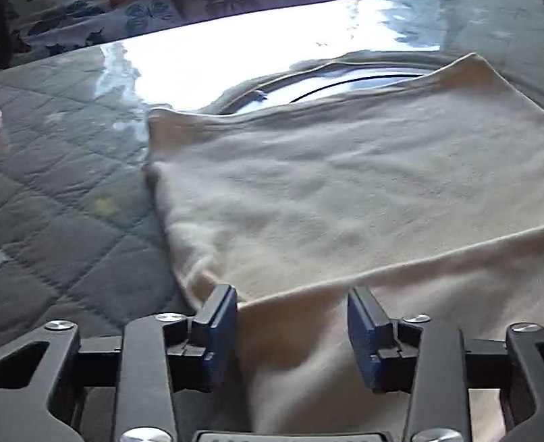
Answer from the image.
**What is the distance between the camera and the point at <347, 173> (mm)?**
About 304 millimetres.

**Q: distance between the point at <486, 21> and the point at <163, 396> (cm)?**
They're about 56.3 centimetres apart.

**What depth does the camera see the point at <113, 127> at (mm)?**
The point at <113, 127> sits about 380 millimetres away.

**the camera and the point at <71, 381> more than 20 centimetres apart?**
No.

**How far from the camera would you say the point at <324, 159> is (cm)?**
Looks like 31.9 centimetres.

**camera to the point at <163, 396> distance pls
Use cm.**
7.6 centimetres or so.

